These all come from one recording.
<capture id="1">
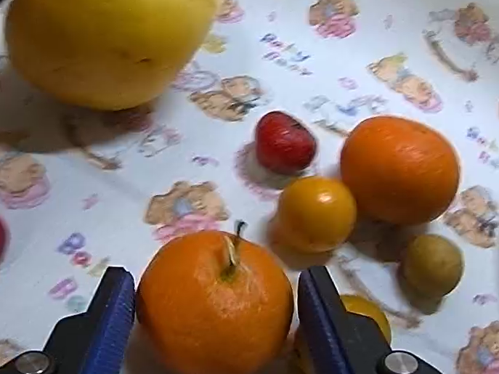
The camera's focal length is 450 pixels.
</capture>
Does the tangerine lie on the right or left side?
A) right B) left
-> A
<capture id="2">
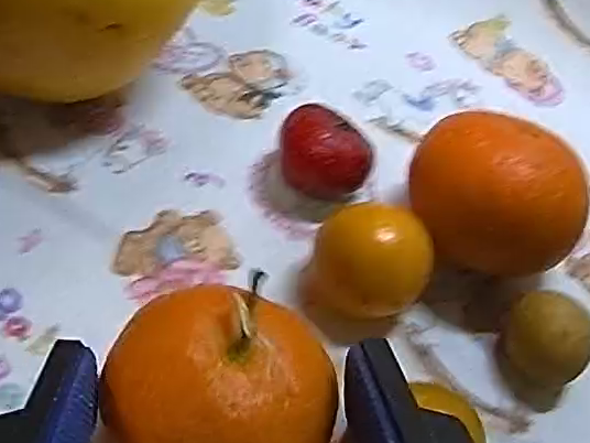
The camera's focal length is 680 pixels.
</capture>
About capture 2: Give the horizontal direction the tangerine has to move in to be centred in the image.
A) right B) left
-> B
